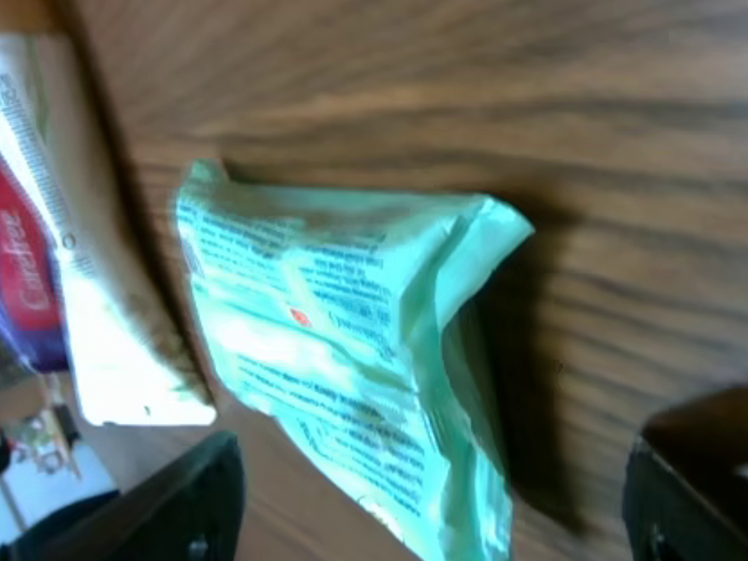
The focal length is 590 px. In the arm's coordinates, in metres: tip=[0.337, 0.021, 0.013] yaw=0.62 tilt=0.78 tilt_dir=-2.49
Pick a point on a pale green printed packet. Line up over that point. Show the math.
Pale green printed packet: at (340, 272)
Where the gripper would land: (464, 439)
Error right in the image ≈ -0.025 m
Error up in the image ≈ 0.025 m
Image right, in the arm's axes = (cos(yaw), sin(yaw)) = (cos(0.62), sin(0.62)) = (0.814, 0.581)
Image up, in the arm's axes = (-sin(yaw), cos(yaw)) = (-0.581, 0.814)
Move = error right · image right + error up · image up = -0.025 · (0.814, 0.581) + 0.025 · (-0.581, 0.814) = (-0.035, 0.006) m
Goal = tip + move = (0.337, 0.021) + (-0.035, 0.006) = (0.302, 0.027) m
Distance to move = √((-0.035)² + 0.006²) = 0.036 m
Lined up to begin with (within 0.02 m)? 0.036 ≥ 0.02, so no
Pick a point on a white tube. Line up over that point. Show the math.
White tube: at (4, 54)
Where the gripper would land: (464, 439)
Error right in the image ≈ -0.231 m
Error up in the image ≈ 0.043 m
Image right, in the arm's axes = (cos(yaw), sin(yaw)) = (cos(0.62), sin(0.62)) = (0.814, 0.581)
Image up, in the arm's axes = (-sin(yaw), cos(yaw)) = (-0.581, 0.814)
Move = error right · image right + error up · image up = -0.231 · (0.814, 0.581) + 0.043 · (-0.581, 0.814) = (-0.213, -0.099) m
Goal = tip + move = (0.337, 0.021) + (-0.213, -0.099) = (0.124, -0.078) m
Distance to move = √((-0.213)² + (-0.099)²) = 0.235 m
Lined up to begin with (within 0.02 m)? 0.235 ≥ 0.02, so no
